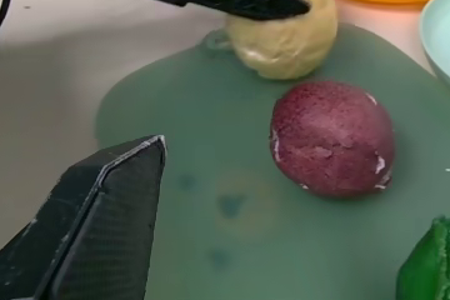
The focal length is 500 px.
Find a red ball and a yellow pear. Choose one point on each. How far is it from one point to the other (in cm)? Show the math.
Red ball: pixel (333, 140), depth ≈ 21.9 cm
Yellow pear: pixel (285, 49), depth ≈ 29.8 cm
Offset in the image plane ≈ 5.6 cm
Depth offset = 29.8 − 21.9 = 7.9 cm
Straight-line distance = √(offset in the image plane² + depth offset²) = √(5.6² + 7.9²) = 9.7 cm
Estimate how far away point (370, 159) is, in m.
0.226
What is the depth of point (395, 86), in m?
0.318
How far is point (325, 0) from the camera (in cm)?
30.1
